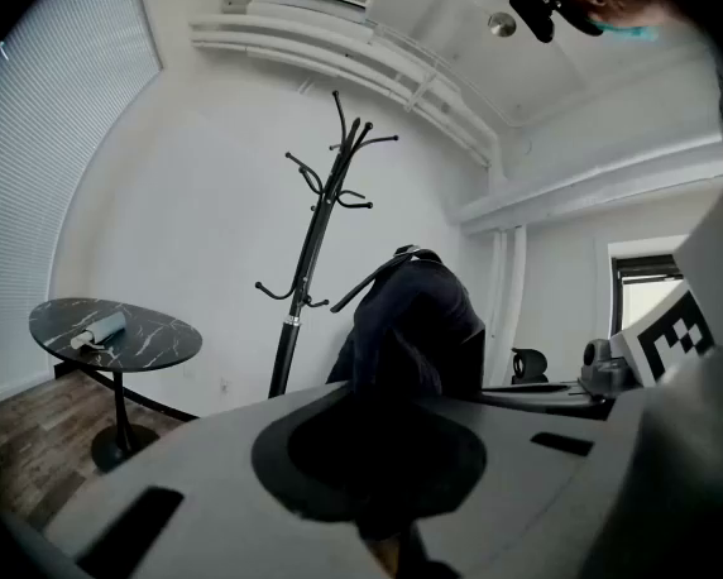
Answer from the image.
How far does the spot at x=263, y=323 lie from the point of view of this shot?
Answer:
41.4 in
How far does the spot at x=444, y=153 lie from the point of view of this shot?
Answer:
60.8 in
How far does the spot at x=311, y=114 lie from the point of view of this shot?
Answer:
44.8 in
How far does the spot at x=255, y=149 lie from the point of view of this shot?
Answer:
40.1 in
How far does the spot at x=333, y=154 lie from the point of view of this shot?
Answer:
47.1 in
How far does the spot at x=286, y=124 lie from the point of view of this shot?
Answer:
42.5 in
